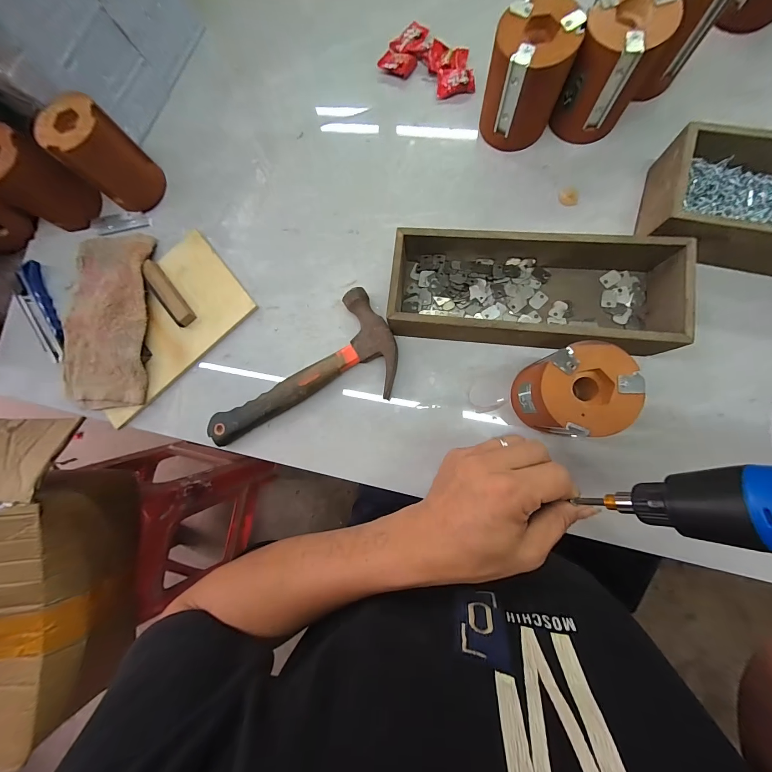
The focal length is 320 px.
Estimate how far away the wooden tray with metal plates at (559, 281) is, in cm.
34.5
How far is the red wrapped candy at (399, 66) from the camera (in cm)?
41.7
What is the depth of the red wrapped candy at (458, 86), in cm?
40.5
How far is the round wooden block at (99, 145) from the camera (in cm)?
40.8
